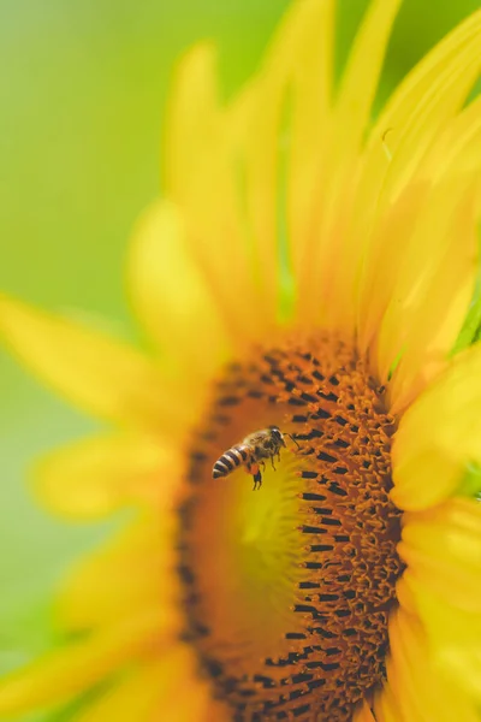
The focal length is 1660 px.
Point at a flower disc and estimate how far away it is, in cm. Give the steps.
Pixel: (295, 538)
Opposite edges: (280, 718), (302, 343)
Apparent span = √((302 − 280)² + (718 − 343)²) = 376 px
Real span ≈ 5.1 cm
Distance = focal length × real span / apparent span = 1660 × 5.1 / 376 = 22.5 cm
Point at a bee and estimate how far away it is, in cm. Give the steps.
Pixel: (253, 454)
Opposite edges: (212, 475), (290, 435)
Apparent span = √((290 − 212)² + (475 − 435)²) = 88 px
Real span ≈ 1.2 cm
Distance = focal length × real span / apparent span = 1660 × 1.2 / 88 = 22.6 cm
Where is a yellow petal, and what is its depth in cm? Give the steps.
Pixel: (212, 196)
Opposite edges: (183, 59), (243, 341)
Apparent span = √((243 − 183)² + (341 − 59)²) = 288 px
Real span ≈ 4.4 cm
Distance = focal length × real span / apparent span = 1660 × 4.4 / 288 = 25.4 cm
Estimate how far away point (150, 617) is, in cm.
25.5
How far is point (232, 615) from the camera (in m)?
0.24
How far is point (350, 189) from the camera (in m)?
0.23
